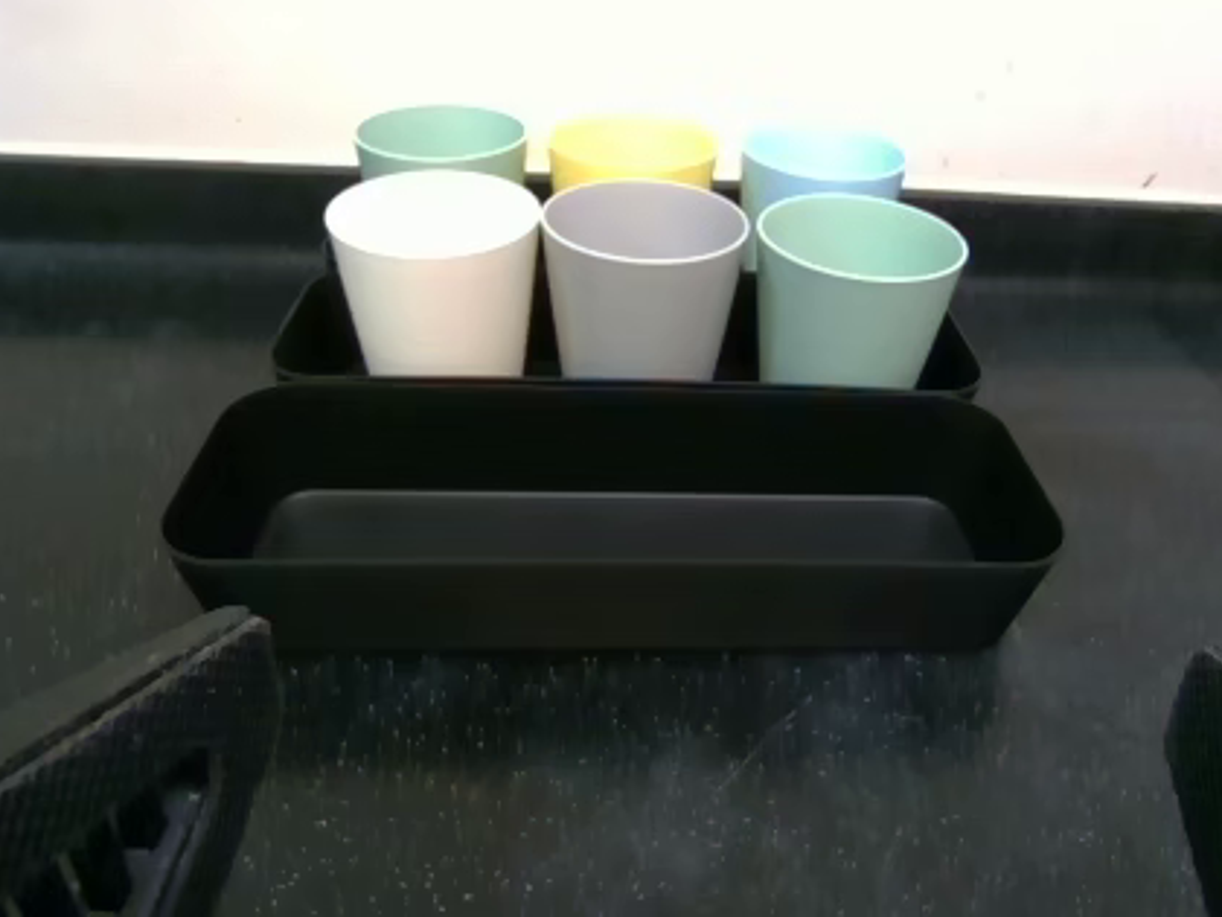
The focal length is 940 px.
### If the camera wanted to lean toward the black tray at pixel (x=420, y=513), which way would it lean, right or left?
left

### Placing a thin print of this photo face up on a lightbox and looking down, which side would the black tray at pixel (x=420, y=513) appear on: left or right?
left

